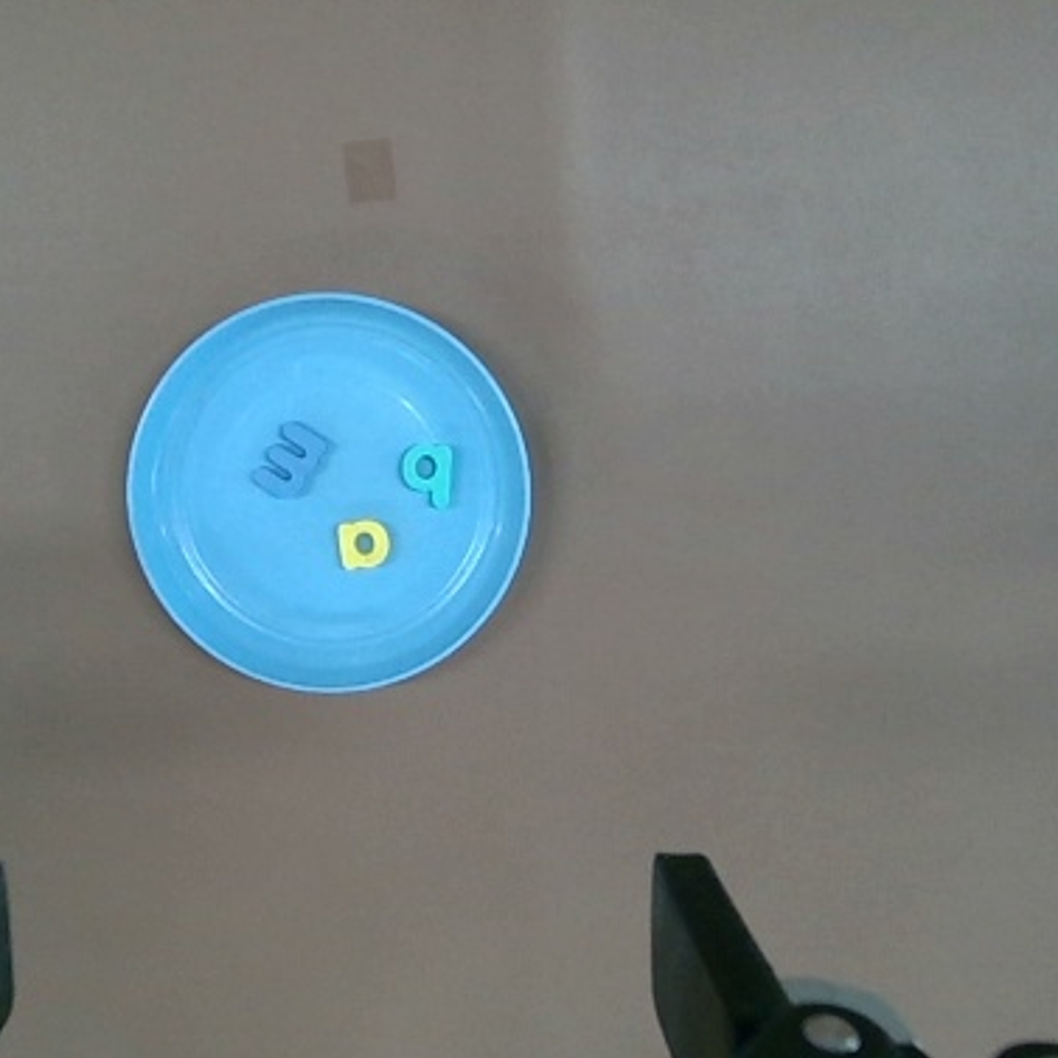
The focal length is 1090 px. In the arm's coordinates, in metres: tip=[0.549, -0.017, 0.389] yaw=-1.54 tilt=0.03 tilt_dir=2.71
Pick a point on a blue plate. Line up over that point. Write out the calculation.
Blue plate: pixel (329, 481)
Spot straight below the gripper: (394, 502)
Gap right in the picture: about -0.033 m
Gap up in the picture: about 0.011 m
Picture right, in the arm's axes = (cos(yaw), sin(yaw)) = (cos(-1.54), sin(-1.54)) = (0.031, -1.000)
Picture up, in the arm's axes = (-sin(yaw), cos(yaw)) = (1.000, 0.031)
Move = gap right * picture right + gap up * picture up = -0.033 * (0.031, -1.000) + 0.011 * (1.000, 0.031) = (0.010, 0.033) m
Target = tip + move = (0.549, -0.017) + (0.010, 0.033) = (0.559, 0.016) m
Length of the move = sqrt(0.010^2 + 0.033^2) = 0.034 m
Lined up already (within 0.02 m)? 0.034 >= 0.02, so no
